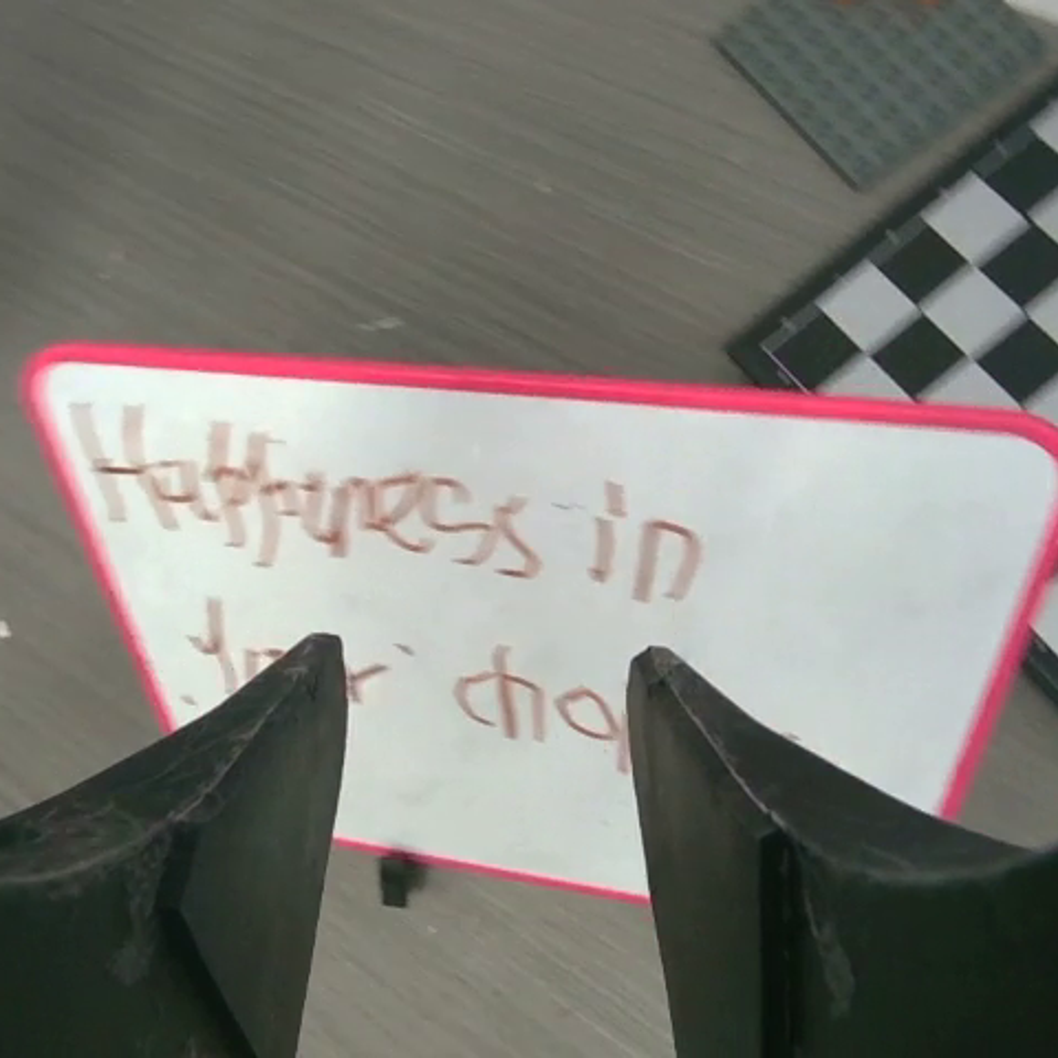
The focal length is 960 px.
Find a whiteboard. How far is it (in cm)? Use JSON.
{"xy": [519, 527], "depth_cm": 32.5}
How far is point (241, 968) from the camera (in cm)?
8.8
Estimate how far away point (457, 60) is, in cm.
58.0
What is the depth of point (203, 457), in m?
0.341
